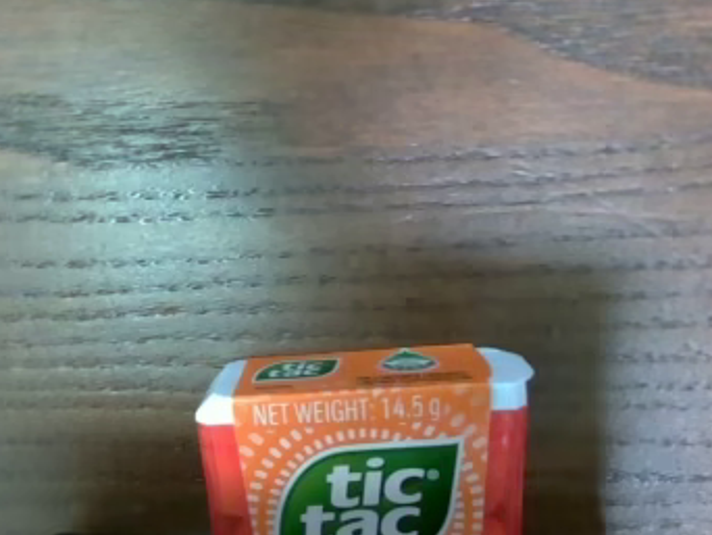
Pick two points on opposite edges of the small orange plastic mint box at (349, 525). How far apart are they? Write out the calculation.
Physical size ≈ 3.7 cm
Endpoints: (213, 525), (519, 525)
Size in pixels = 519 − 213 = 306 px
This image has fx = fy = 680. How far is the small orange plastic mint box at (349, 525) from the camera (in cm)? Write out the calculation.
Depth = focal length × physical size / size in pixels = 680 × 3.7 / 306 = 8.2 cm
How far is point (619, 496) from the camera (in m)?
0.093
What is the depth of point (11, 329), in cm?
9.0
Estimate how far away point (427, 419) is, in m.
0.077
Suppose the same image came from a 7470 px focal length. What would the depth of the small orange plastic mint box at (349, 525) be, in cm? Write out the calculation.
Depth = focal length × physical size / size in pixels = 7470 × 3.7 / 306 = 90.3 cm
